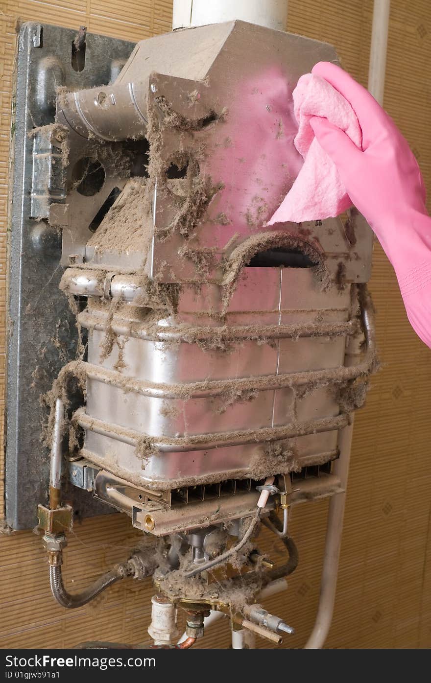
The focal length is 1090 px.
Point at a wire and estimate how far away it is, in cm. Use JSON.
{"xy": [230, 551], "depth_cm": 110.1}
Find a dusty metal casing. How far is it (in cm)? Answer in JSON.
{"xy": [43, 251], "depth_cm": 117.3}
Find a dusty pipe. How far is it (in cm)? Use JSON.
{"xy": [56, 457], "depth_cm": 116.3}
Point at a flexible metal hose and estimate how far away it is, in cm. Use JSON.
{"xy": [87, 591], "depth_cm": 123.0}
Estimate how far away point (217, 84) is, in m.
1.045
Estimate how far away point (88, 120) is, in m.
1.119
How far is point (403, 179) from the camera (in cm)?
98.4
